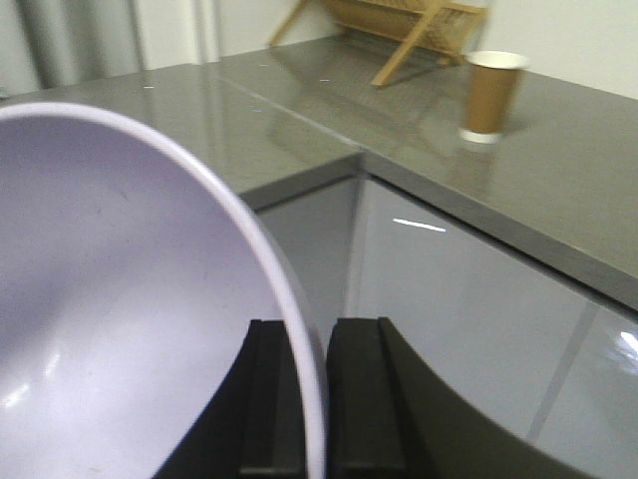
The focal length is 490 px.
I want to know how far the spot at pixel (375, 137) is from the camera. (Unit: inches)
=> Looking through the camera, the spot at pixel (375, 137) is about 34.1 in away.
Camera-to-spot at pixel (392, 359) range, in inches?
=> In this image, the depth of the spot at pixel (392, 359) is roughly 3.7 in.
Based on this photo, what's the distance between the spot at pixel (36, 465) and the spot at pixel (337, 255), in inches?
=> The distance from the spot at pixel (36, 465) to the spot at pixel (337, 255) is 32.3 in.
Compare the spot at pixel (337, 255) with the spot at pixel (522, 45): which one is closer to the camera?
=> Looking at the spot at pixel (337, 255) and the spot at pixel (522, 45), what sits nearer the lens is the spot at pixel (337, 255).
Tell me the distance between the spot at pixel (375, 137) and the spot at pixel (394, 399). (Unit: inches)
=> distance from the spot at pixel (375, 137) to the spot at pixel (394, 399) is roughly 31.7 in
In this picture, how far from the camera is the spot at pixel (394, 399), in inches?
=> Relative to the camera, the spot at pixel (394, 399) sits at a depth of 3.4 in.
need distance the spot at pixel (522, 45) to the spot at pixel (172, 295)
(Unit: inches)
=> Going straight from the spot at pixel (522, 45) to the spot at pixel (172, 295) covers 50.1 in.
